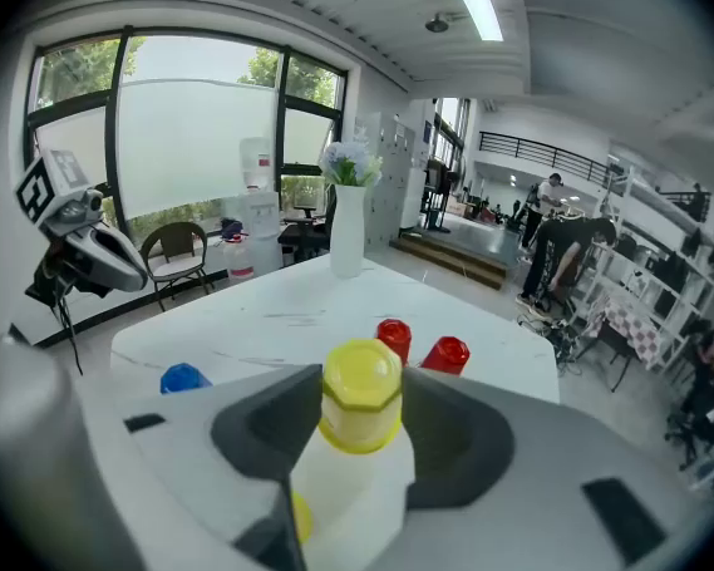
depth at the surface at 295,128 - 1.9m
distance camera to the surface at 331,451 - 0.2m
excess range of the surface at 400,141 relative to the surface at 380,370 - 2.0m
the surface at 257,173 camera distance - 1.4m
the surface at 400,141 to the surface at 295,128 dist - 1.4m
the surface at 251,128 camera depth - 1.6m
the surface at 491,308 distance from lens - 1.8m
